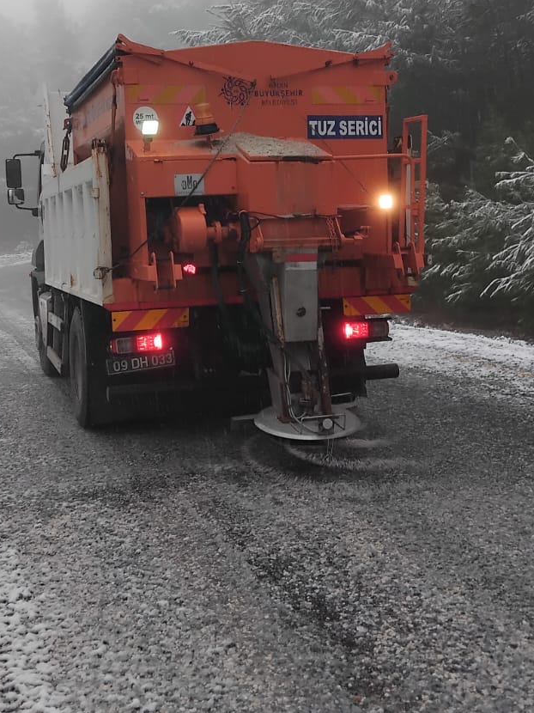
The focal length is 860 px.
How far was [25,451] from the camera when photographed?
6.57 m

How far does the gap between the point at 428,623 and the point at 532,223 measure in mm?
8341

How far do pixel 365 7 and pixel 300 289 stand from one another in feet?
47.6

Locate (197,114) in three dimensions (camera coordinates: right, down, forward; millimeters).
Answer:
(-514, -1798, 6227)

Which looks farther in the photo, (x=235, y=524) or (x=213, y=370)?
(x=213, y=370)

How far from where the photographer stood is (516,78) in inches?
645

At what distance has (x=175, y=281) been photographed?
584 cm

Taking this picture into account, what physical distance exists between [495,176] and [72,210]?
7965mm

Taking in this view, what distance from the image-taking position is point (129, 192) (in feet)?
19.3

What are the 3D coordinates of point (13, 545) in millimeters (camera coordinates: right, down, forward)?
(-1349, 986, 4684)

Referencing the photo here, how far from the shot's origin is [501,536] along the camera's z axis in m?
4.43

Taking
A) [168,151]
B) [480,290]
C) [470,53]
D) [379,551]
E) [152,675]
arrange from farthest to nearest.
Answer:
[470,53]
[480,290]
[168,151]
[379,551]
[152,675]

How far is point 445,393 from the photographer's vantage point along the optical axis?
25.2 ft

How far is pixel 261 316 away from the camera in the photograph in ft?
19.0

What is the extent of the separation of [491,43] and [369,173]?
11906 millimetres

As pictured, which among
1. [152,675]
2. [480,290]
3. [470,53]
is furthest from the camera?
[470,53]

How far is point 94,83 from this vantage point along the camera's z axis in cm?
684

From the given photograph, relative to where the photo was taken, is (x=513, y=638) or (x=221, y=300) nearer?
(x=513, y=638)

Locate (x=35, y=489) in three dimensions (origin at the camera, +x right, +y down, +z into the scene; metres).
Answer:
(-1.49, 0.84, 5.63)

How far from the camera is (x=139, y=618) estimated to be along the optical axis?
3.80 m

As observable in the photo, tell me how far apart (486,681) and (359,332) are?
358cm

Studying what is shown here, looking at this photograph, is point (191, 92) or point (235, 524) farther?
point (191, 92)

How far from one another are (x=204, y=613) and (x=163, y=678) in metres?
0.51
